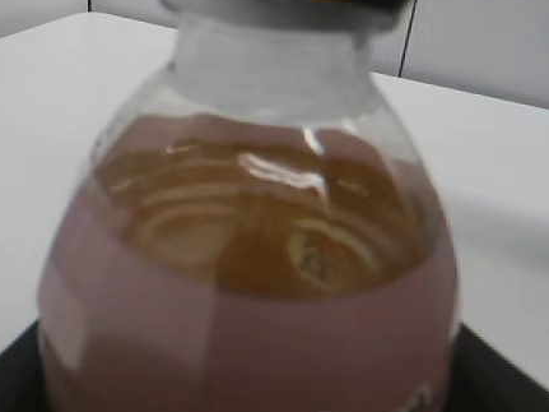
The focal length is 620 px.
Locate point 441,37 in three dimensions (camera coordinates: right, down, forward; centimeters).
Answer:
(15.4, -15.6, 58.3)

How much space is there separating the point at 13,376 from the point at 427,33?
563 mm

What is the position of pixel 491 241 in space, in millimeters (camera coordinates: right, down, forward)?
(123, 20, 370)

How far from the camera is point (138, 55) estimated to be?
578 millimetres

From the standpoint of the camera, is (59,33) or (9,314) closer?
(9,314)

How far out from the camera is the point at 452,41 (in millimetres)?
581

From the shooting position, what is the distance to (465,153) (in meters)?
0.468

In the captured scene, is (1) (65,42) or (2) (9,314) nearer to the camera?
(2) (9,314)

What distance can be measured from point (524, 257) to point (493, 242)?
1.7cm

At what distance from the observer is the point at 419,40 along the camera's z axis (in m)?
0.590

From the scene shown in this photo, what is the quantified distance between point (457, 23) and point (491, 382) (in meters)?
0.540

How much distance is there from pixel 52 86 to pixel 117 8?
0.233m

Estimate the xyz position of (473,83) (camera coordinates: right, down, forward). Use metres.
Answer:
(0.184, -0.114, 0.593)

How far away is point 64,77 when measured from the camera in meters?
0.508

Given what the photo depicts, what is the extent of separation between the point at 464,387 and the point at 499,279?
0.881ft

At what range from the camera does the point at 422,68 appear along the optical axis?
60.2 cm

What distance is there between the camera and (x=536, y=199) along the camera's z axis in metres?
0.429

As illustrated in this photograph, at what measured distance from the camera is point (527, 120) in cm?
55.2

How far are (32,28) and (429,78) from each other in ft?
1.269

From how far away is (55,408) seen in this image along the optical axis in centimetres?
8.2
